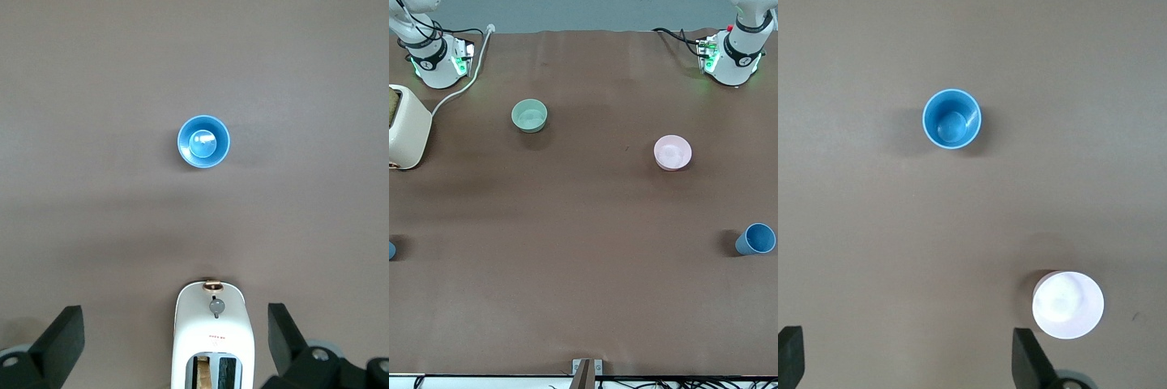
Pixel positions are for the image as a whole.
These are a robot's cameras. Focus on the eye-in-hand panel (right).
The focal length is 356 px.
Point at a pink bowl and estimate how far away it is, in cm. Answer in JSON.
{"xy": [1069, 306], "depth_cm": 63.3}
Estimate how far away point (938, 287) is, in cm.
64.6
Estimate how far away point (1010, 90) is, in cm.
59.1
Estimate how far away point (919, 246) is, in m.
0.637
